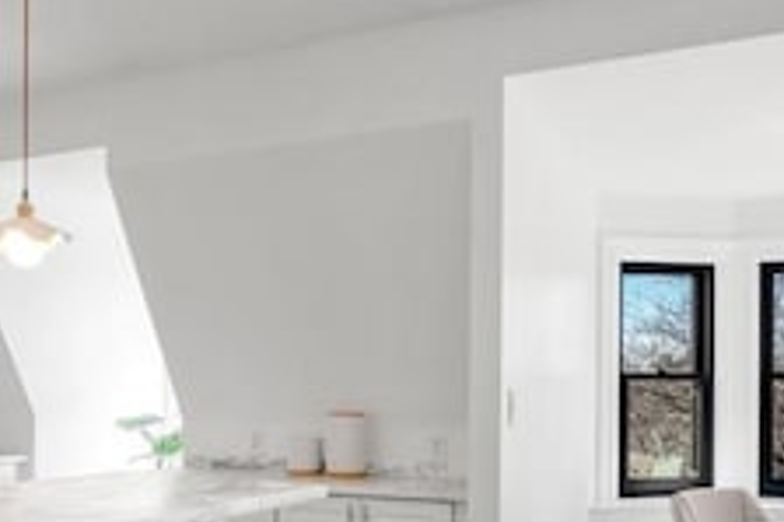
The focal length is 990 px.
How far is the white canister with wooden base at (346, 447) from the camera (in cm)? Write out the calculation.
Opposite edges: (346, 408), (346, 477)
Actual span ≈ 26.0 cm
Span in pixels = 477 - 408 = 69 px
Distance from the camera = focal length * actual span / span in pixels = 990 * 26.0 / 69 = 373.0 cm
